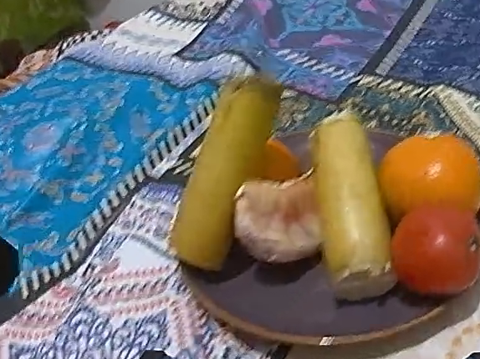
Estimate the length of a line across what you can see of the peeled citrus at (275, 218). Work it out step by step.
Physical size ≈ 4.7 cm
Opposite edges: (272, 181), (280, 264)
Size in pixels = sqrt((280 - 272)^2 + (264 - 181)^2) = 83 px
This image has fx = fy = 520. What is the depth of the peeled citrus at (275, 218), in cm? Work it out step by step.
Depth = focal length * physical size / size in pixels = 520 * 4.7 / 83 = 29.4 cm
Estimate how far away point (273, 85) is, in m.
0.265
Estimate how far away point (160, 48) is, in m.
0.515
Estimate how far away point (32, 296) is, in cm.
30.2
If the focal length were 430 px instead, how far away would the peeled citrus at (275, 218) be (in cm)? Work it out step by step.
Depth = focal length * physical size / size in pixels = 430 * 4.7 / 83 = 24.3 cm
